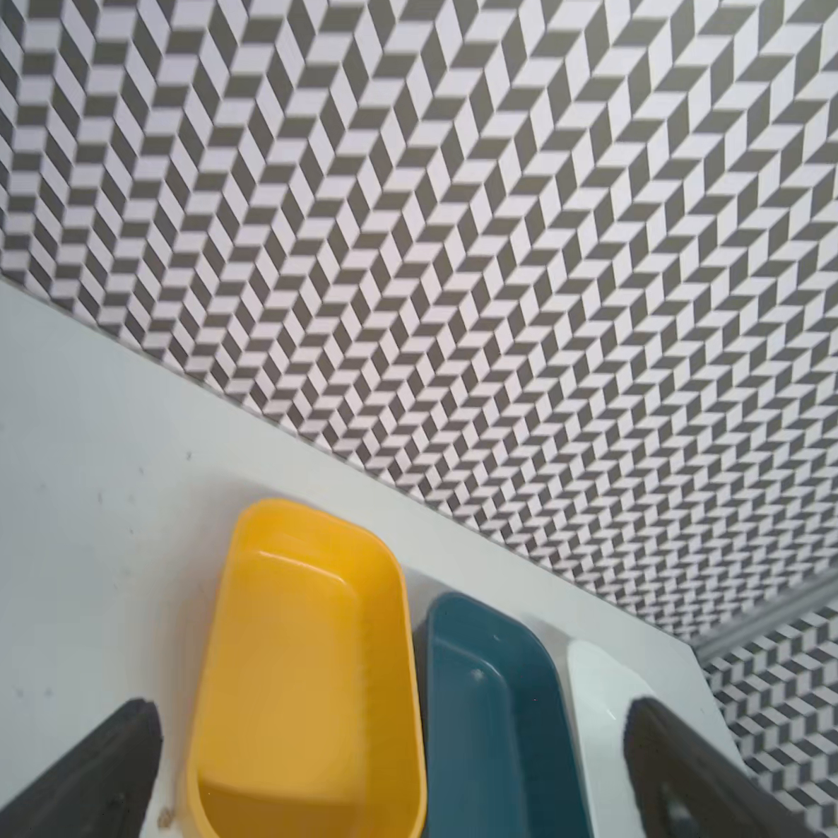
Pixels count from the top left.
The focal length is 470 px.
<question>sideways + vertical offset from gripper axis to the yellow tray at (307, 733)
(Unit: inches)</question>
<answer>Left by 2.2 in / down by 10.7 in.</answer>
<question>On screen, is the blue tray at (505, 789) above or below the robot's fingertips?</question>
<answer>Below.</answer>
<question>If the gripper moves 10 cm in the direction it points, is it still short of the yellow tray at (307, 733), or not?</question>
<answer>Yes.</answer>
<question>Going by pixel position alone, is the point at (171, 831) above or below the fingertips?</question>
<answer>Below.</answer>
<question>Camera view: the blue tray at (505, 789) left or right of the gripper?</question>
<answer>Right.</answer>
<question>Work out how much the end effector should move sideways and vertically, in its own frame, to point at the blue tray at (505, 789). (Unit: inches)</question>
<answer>Right by 4.6 in / down by 14.4 in.</answer>
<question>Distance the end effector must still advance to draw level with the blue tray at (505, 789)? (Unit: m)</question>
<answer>0.197 m.</answer>
